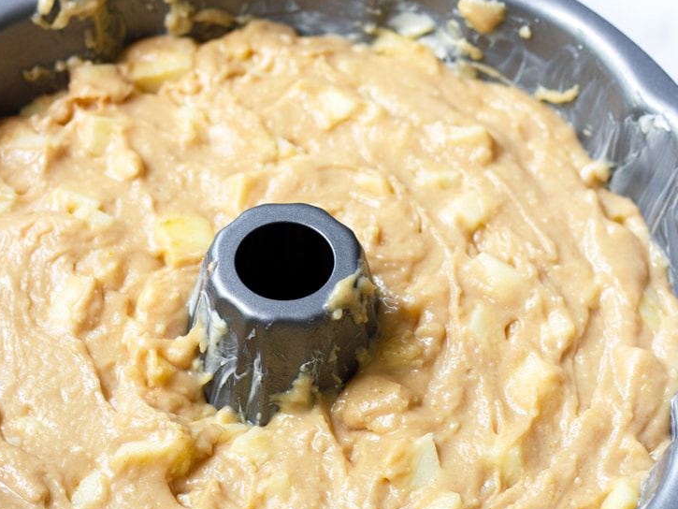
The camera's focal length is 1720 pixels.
### What depth would a depth sensor at the camera report for the diced apple piece @ (156, 454) in centimetres? No need to be exact.
Approx. 43 cm.

### How far does the pan center tube lie from the point of view of this shot in centimetres? No need to be exact.
Approx. 43 cm.

### Depth estimate for pixel (382, 367), please. Answer in centimetres. No need to be exact.
Approx. 45 cm.

### Report the point-to-point distance between pixel (86, 477) and the diced apple piece @ (156, 454). Answer in centimetres. No need to be exact.
Approx. 2 cm.

### What distance separates pixel (665, 283) from the camera in centimetres? No need to be exact.
Approx. 48 cm.

